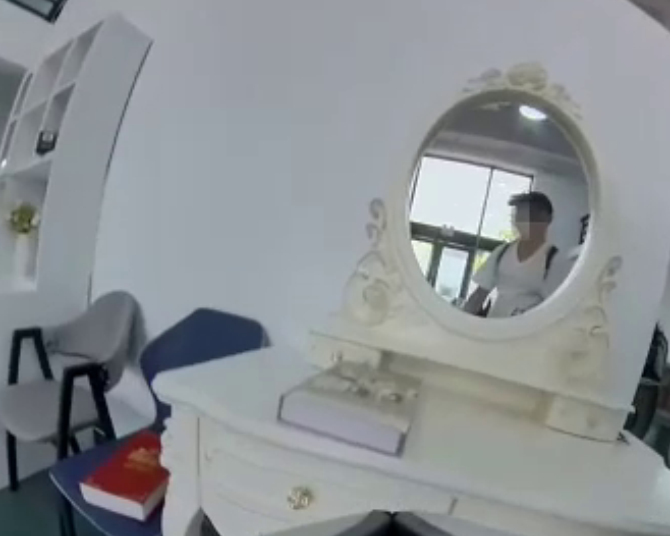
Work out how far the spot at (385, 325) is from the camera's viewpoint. approximately 73cm
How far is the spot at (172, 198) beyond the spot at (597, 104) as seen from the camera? approximately 44cm
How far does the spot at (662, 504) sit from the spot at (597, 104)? approximately 92cm
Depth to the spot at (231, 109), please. approximately 102cm
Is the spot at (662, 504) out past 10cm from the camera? yes
